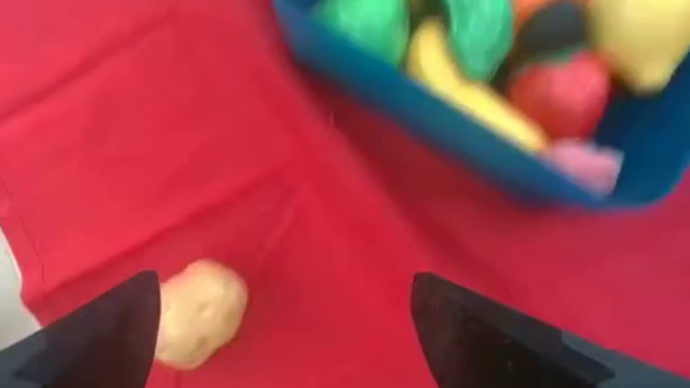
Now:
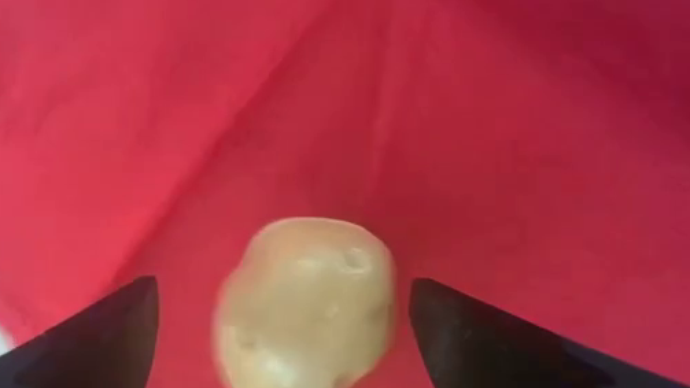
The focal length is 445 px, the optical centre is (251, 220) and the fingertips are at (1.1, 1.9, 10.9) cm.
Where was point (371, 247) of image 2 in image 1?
[239, 284]
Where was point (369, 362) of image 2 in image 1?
[222, 338]
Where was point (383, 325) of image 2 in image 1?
[231, 322]
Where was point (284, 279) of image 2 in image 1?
[195, 283]
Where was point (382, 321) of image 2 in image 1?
[232, 319]
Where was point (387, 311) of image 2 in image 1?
[235, 317]
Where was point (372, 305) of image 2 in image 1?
[229, 309]
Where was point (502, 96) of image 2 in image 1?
[329, 248]
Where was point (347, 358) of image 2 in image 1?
[209, 330]
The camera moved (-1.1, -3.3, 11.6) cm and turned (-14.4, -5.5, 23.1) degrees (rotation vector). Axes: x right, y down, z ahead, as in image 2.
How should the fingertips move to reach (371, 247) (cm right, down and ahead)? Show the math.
Match in image 1: (239, 284)
Lens distortion: small
Without the rotation = (239, 284) rotated by (14.4, 5.5, -23.1) degrees = (285, 165)
Shift in x = 285 - 371 = -86 px
Pixels from centre = 285 - 251 = 34 px
Depth = (focal length · move right - pixels from centre · move ahead) / shift = (445 · (-1.1) - 34 · 11.6) / (-86) = (-489.5 - 394.4) / (-86) = -883.9 / (-86) = 10.3 cm
Right of the camera = (x - centre x) · depth / focal length = (371 - 251) · 10.3 / 445 = 2.8 cm
Down from the camera = (y - centre y) · depth / focal length = (247 - 220) · 10.3 / 445 = 0.6 cm
From the fingertips = (right, down, depth) - fingertips = (2.8, 0.6, 10.3) - (1.1, 1.9, 10.9) = (1.7, -1.3, -0.6) cm
Between the fingers? maybe
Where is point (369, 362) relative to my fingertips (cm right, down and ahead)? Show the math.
Match in image 1: (222, 338)
Lens distortion: small
Without the rotation = (222, 338) rotated by (14.4, 5.5, -23.1) degrees = (289, 220)
Shift in y = 220 - 362 = -142 px
Pixels from centre = 220 - 220 = 0 px
Depth = (focal length · move down - pixels from centre · move ahead) / shift = (445 · (-3.3) - 0 · 11.6) / (-142) = (-1468.5 - 0) / (-142) = -1468.5 / (-142) = 10.3 cm
Right of the camera = (x - centre x) · depth / focal length = (369 - 251) · 10.3 / 445 = 2.7 cm
Down from the camera = (y - centre y) · depth / focal length = (362 - 220) · 10.3 / 445 = 3.3 cm
From the fingertips = (right, down, depth) - fingertips = (2.7, 3.3, 10.3) - (1.1, 1.9, 10.9) = (1.6, 1.4, -0.6) cm
Between the fingers? maybe
